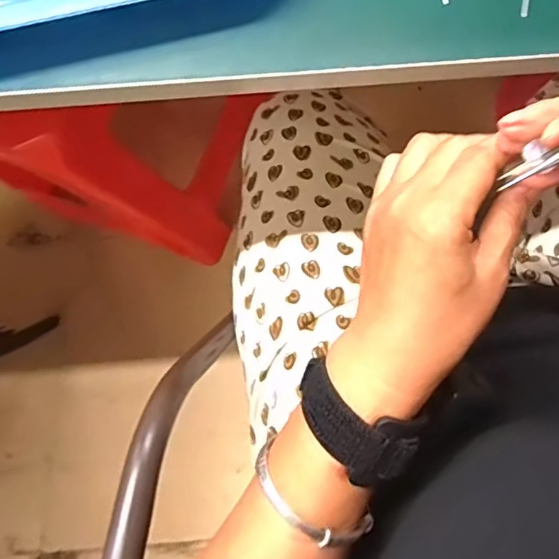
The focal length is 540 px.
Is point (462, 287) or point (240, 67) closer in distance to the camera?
point (462, 287)

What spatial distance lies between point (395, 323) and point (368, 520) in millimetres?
111

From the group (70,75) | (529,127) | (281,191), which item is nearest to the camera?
(529,127)

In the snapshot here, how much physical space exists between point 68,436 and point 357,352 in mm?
958

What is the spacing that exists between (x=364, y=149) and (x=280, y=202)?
10.4 centimetres

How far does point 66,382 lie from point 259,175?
2.315 feet

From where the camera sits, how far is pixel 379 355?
25.5cm

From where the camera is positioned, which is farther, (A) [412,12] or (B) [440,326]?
(A) [412,12]

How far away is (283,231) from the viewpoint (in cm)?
50.6

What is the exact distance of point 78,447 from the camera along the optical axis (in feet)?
3.67

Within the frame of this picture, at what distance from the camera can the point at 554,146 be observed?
21.1cm

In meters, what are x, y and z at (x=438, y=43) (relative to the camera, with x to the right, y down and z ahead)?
(0.088, -0.132, 0.270)

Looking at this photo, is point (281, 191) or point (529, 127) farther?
point (281, 191)

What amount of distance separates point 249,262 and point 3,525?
0.84 meters

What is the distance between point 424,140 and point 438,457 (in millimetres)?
188

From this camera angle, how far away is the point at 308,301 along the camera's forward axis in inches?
18.94

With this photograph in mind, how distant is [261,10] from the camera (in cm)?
29.2

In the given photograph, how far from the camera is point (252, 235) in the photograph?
0.53 metres

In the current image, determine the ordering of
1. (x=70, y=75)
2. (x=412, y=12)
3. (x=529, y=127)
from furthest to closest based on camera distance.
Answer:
(x=70, y=75), (x=412, y=12), (x=529, y=127)

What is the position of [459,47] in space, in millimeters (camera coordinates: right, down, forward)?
(99, -129, 267)

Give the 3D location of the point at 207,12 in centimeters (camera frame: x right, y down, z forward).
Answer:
(-3.9, -15.1, 29.6)

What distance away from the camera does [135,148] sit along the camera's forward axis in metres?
0.97

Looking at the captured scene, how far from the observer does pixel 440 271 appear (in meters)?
0.23
